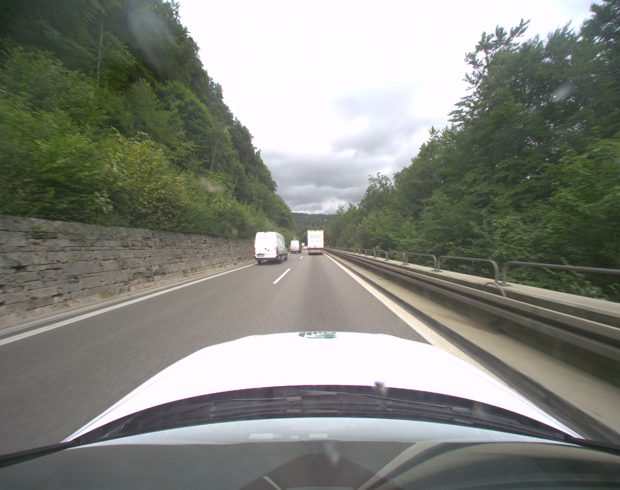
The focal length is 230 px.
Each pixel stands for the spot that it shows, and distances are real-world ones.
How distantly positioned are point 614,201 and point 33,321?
1407cm

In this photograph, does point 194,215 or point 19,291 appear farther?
point 194,215

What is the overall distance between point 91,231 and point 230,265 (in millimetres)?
10563

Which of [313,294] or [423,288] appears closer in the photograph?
[423,288]

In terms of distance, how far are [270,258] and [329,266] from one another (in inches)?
175

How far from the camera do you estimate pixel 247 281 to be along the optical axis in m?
10.2

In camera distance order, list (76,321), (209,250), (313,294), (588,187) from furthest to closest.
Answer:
(209,250) → (588,187) → (313,294) → (76,321)

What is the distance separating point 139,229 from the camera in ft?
31.2

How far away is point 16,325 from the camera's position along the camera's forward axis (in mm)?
4596

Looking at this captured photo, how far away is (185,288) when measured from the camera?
8451 mm

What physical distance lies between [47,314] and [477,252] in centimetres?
1741

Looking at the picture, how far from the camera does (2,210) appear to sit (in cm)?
525

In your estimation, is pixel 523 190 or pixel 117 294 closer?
pixel 117 294

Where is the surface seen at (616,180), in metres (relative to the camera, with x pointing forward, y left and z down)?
(6.74, -8.77, -1.80)

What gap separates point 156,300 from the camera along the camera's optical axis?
672cm

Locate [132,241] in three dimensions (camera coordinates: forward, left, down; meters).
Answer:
(8.59, 6.73, -0.06)

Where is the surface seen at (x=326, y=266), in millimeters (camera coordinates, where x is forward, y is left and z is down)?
(16363, -863, 1622)

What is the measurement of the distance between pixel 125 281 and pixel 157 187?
4.41 meters

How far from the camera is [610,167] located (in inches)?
304

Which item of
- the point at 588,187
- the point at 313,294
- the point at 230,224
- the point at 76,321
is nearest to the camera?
the point at 76,321

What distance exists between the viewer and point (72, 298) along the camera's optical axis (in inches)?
238

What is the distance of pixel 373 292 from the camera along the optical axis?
7.46 m

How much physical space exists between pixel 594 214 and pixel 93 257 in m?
15.6
